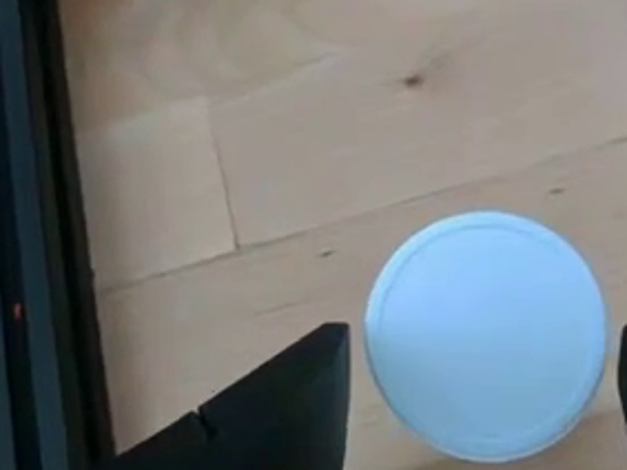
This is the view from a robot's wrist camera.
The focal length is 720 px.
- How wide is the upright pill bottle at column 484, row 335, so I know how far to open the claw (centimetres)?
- Probably around 3.5 cm.
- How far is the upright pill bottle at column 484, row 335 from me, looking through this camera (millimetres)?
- Around 104 mm.
